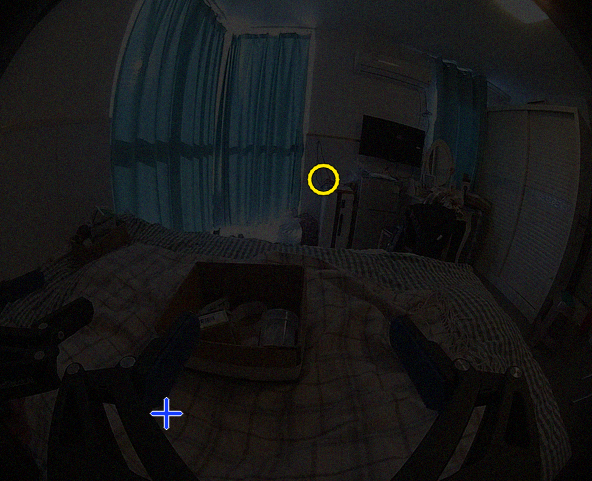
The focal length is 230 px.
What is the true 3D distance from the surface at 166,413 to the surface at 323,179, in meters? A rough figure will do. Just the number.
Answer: 2.4
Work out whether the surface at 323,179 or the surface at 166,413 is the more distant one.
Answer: surface at 323,179
